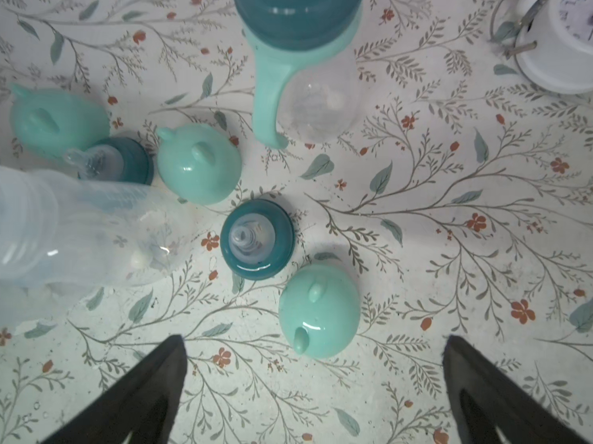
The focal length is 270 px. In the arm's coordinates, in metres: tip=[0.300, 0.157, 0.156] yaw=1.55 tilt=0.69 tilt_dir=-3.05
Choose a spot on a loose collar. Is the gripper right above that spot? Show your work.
Loose collar: at (257, 237)
Spot straight below the gripper: (329, 310)
Error right in the image ≈ -0.061 m
Error up in the image ≈ 0.050 m
Image right, in the arm's axes = (cos(yaw), sin(yaw)) = (cos(1.55), sin(1.55)) = (0.021, 1.000)
Image up, in the arm's axes = (-sin(yaw), cos(yaw)) = (-1.000, 0.021)
Move = error right × image right + error up × image up = -0.061 × (0.021, 1.000) + 0.050 × (-1.000, 0.021) = (-0.051, -0.060) m
Goal = tip + move = (0.300, 0.157) + (-0.051, -0.060) = (0.249, 0.097) m
Distance to move = √((-0.051)² + (-0.060)²) = 0.079 m
Lined up (within 0.02 m)? 0.079 ≥ 0.02, so no
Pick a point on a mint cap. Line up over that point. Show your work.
Mint cap: at (319, 309)
Spot straight below the gripper: (329, 310)
Error right in the image ≈ -0.007 m
Error up in the image ≈ 0.001 m
Image right, in the arm's axes = (cos(yaw), sin(yaw)) = (cos(1.55), sin(1.55)) = (0.021, 1.000)
Image up, in the arm's axes = (-sin(yaw), cos(yaw)) = (-1.000, 0.021)
Move = error right × image right + error up × image up = -0.007 × (0.021, 1.000) + 0.001 × (-1.000, 0.021) = (-0.001, -0.007) m
Goal = tip + move = (0.300, 0.157) + (-0.001, -0.007) = (0.299, 0.150) m
Distance to move = √((-0.001)² + (-0.007)²) = 0.007 m
Lined up before moving (within 0.02 m)? 0.007 < 0.02, so yes
